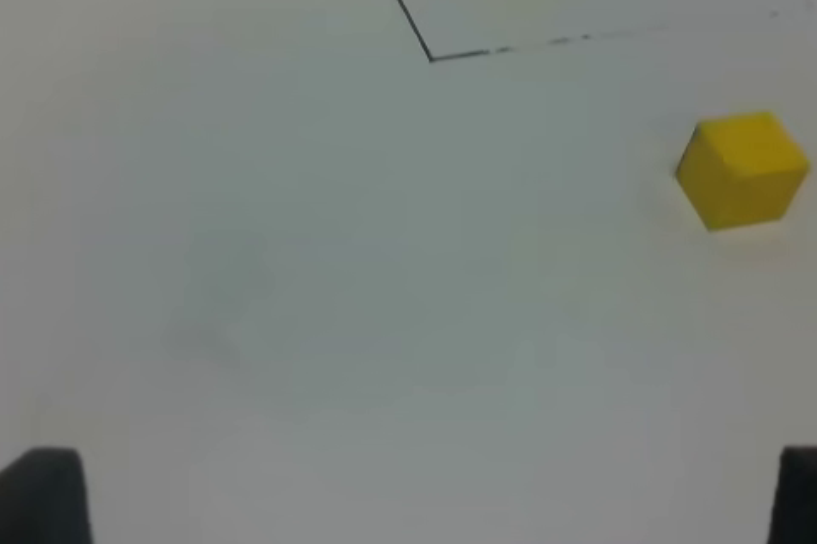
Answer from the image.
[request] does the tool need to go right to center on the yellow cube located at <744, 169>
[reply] Yes
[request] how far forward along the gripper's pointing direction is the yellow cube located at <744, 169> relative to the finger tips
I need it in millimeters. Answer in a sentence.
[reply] Measured along the approach axis, the fingertips are short of the yellow cube located at <744, 169> by 337 millimetres.
